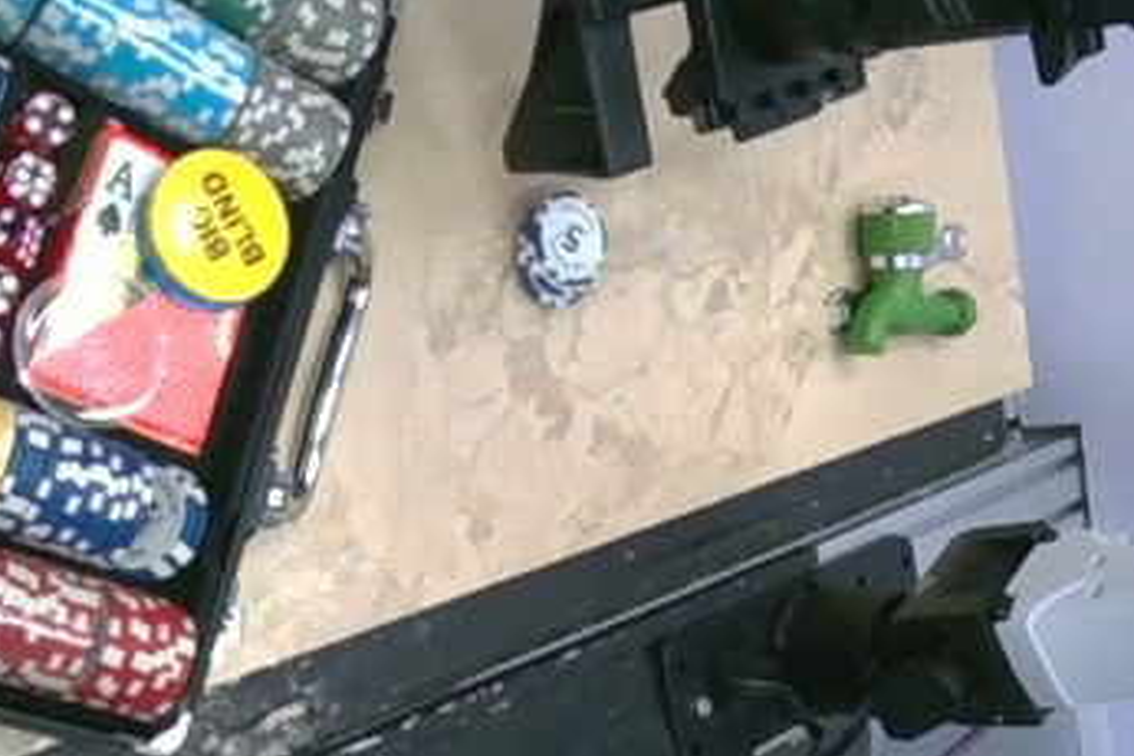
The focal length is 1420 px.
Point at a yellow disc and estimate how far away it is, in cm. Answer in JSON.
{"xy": [215, 208], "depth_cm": 46.7}
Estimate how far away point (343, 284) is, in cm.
54.4
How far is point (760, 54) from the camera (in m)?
0.49
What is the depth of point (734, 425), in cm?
69.6
